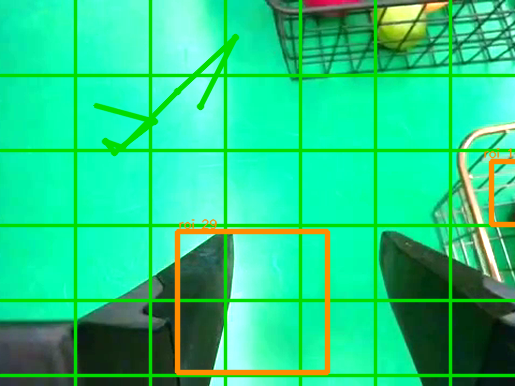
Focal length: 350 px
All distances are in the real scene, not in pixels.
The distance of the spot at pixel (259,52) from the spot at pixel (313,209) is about 0.179 meters.
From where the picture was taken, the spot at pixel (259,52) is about 0.366 meters away.
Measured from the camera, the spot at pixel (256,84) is 0.356 meters away.
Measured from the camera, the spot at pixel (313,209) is 0.313 meters away.
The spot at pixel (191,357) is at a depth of 0.068 meters.
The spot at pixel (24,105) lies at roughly 0.374 meters from the camera.
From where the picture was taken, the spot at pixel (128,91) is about 0.367 meters away.
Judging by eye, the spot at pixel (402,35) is 0.318 meters from the camera.
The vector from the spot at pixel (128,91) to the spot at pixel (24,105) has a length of 0.110 meters.
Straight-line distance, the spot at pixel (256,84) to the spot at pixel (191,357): 0.322 meters.
